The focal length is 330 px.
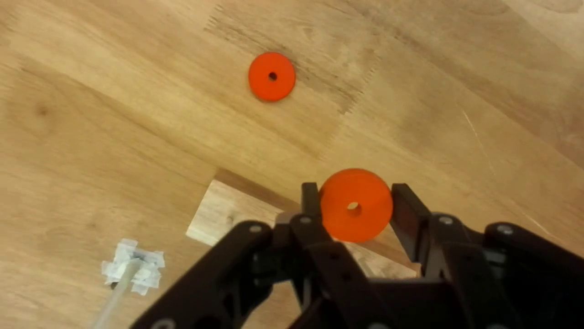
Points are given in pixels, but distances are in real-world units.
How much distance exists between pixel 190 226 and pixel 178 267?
0.132ft

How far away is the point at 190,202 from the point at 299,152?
0.101 m

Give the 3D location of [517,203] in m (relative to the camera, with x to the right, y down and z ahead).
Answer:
(0.228, 0.038, 0.341)

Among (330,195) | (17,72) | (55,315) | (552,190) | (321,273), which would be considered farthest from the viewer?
(552,190)

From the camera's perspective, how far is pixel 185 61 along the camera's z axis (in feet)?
0.848

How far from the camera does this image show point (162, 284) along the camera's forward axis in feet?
0.973

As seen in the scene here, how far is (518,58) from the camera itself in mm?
305

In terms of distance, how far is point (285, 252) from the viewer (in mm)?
118

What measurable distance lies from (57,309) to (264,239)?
274 millimetres

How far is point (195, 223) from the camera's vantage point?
28.6 cm

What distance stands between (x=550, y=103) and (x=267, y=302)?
0.331m

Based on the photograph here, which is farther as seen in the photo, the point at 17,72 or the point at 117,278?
the point at 117,278

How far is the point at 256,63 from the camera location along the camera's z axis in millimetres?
256

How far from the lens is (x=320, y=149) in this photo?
0.293 meters

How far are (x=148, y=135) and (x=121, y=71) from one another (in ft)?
0.166

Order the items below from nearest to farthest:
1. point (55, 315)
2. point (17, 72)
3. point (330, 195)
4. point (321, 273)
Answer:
point (321, 273) < point (330, 195) < point (17, 72) < point (55, 315)

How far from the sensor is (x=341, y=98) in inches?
11.26

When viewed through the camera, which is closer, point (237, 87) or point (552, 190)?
point (237, 87)

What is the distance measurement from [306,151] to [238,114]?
66 millimetres

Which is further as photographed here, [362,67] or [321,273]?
[362,67]

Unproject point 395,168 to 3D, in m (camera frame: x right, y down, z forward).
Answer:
(0.095, 0.002, 0.309)

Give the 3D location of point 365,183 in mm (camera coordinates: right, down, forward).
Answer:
(34, 8, 159)

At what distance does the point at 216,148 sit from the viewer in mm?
278
